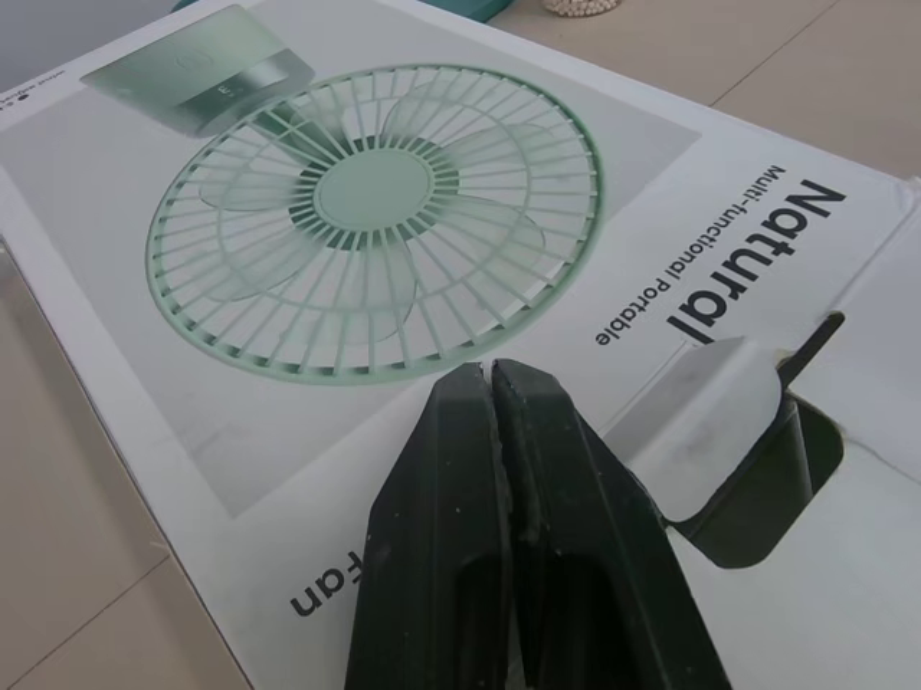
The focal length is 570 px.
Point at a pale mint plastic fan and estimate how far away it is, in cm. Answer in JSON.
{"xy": [389, 219], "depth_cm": 12.9}
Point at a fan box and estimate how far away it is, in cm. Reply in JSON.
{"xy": [282, 209], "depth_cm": 13.4}
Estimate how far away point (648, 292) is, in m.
0.110
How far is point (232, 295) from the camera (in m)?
0.119
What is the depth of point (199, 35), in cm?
19.3
